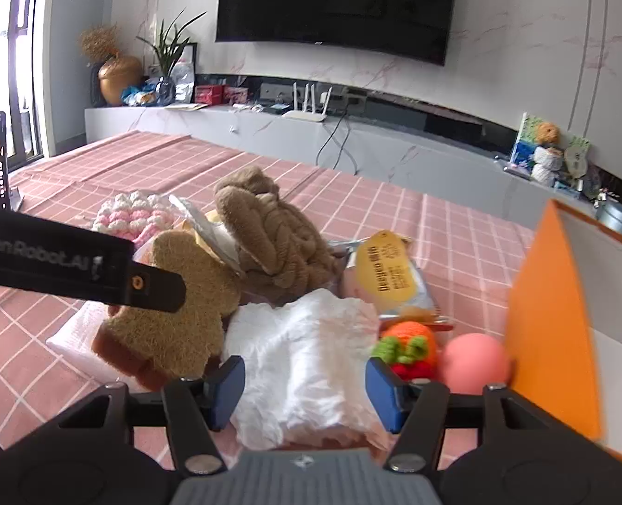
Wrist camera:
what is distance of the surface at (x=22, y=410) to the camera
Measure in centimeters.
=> 15.6 cm
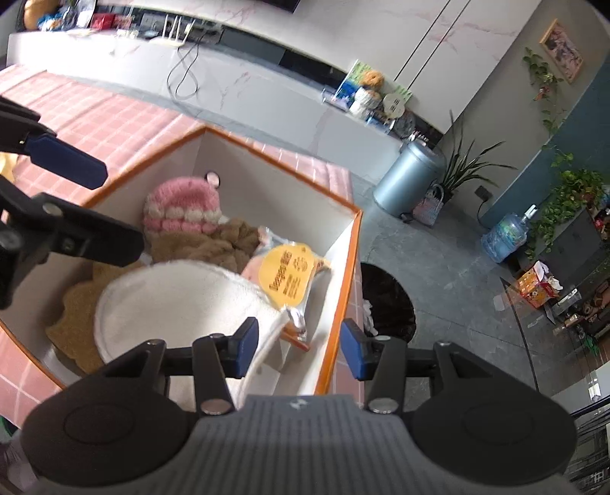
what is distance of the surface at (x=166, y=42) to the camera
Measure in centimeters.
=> 111.7 cm
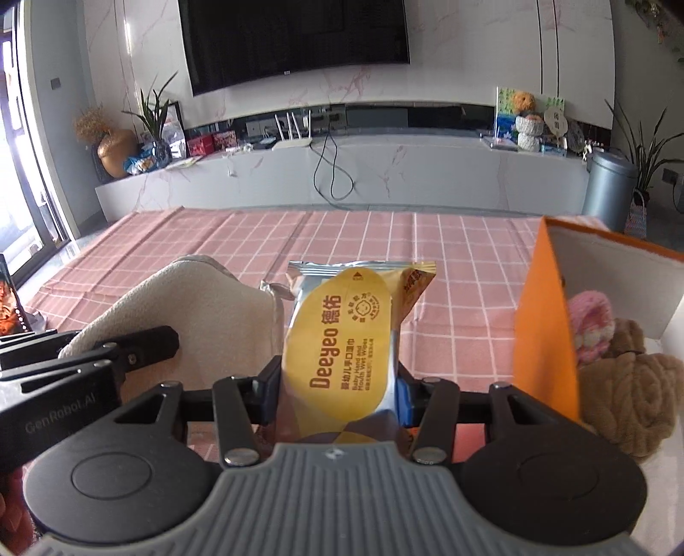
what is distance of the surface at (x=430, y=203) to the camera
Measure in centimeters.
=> 146.4 cm
